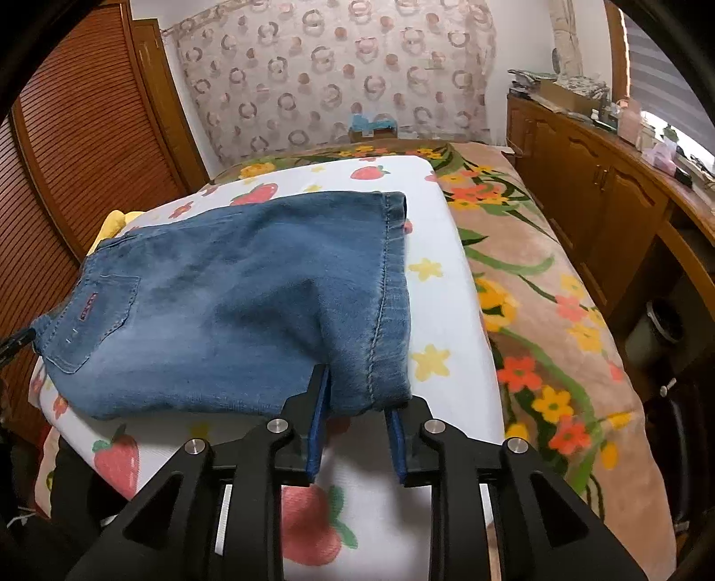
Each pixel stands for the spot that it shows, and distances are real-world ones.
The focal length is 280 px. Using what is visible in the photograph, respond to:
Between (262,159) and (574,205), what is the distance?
1.725 meters

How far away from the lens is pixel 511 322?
48.1cm

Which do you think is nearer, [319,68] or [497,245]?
[497,245]

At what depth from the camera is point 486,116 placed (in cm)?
154.5

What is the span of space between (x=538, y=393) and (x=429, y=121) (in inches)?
78.49

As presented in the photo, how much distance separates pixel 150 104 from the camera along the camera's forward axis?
855 mm

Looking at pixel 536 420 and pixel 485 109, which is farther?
pixel 485 109

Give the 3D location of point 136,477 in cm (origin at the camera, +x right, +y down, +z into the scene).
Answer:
(-14.7, 11.5, 12.3)

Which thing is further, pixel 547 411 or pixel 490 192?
pixel 490 192

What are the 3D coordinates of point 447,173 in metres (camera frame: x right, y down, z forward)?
(0.374, -0.524, 0.979)

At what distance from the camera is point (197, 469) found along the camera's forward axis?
0.190 ft

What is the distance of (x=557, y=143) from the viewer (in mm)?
1025

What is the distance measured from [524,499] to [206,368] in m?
0.162

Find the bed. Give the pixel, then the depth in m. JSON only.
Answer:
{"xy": [550, 313], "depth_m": 0.479}

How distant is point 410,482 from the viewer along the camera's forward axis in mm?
68

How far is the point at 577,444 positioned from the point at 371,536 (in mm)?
406

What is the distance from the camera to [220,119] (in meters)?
1.757

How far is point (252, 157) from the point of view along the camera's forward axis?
2.037m
